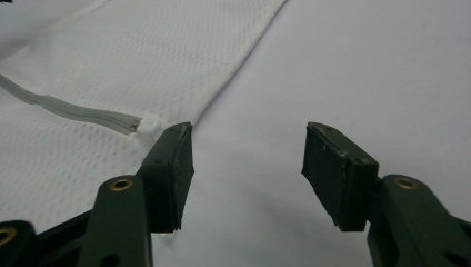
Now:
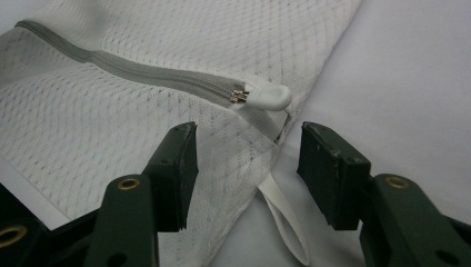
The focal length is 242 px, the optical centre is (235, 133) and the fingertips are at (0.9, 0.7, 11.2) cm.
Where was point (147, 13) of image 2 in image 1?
[90, 67]
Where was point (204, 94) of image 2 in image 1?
[114, 126]
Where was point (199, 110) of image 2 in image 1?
[109, 138]
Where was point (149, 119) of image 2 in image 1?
[74, 146]
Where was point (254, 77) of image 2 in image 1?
[149, 114]
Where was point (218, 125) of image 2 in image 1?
[119, 147]
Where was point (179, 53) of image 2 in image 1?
[106, 97]
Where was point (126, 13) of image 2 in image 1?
[73, 67]
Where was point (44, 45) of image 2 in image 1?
[1, 90]
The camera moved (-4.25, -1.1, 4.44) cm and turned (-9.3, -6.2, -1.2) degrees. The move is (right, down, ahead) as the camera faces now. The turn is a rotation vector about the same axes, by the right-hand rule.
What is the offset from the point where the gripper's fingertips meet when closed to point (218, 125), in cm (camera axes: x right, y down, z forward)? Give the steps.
In image 1: (119, 147)
Lens distortion: small
Corrected for the turn = (119, 147) rotated by (9.3, 6.2, 1.2) degrees = (149, 106)
Disparity in x = 149 - 218 = -69 px
Pixels from centre = 149 - 235 = -86 px
Depth = (focal length × move right - pixels from centre × move ahead) / disparity = (242 × (-4.25) - (-86) × 4.44) / (-69) = (-1028.5 - (-381.84)) / (-69) = -646.66 / (-69) = 9.4 cm
Right of the camera = (x - centre x) × depth / focal length = (218 - 235) × 9.4 / 242 = -0.7 cm
Down from the camera = (y - centre y) × depth / focal length = (125 - 133) × 9.4 / 242 = -0.3 cm
From the fingertips = (right, down, depth) - fingertips = (-0.7, -0.3, 9.4) - (0.9, 0.7, 11.2) = (-1.6, -1.0, -1.8) cm
Between the fingers? maybe
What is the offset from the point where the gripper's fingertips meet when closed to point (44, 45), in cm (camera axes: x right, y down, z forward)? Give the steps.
In image 1: (1, 90)
Lens distortion: small
Corrected for the turn = (1, 90) rotated by (9.3, 6.2, 1.2) degrees = (40, 49)
Disparity in x = 40 - 44 = -4 px, too small to triangulate
Depth ≈ 19.8 cm
Right of the camera = (x - centre x) × depth / focal length = (44 - 235) × 19.8 / 242 = -15.6 cm
Down from the camera = (y - centre y) × depth / focal length = (45 - 133) × 19.8 / 242 = -7.2 cm
From the fingertips = (right, down, depth) - fingertips = (-15.6, -7.2, 19.8) - (0.9, 0.7, 11.2) = (-16.5, -7.9, 8.6) cm
Between the fingers? no
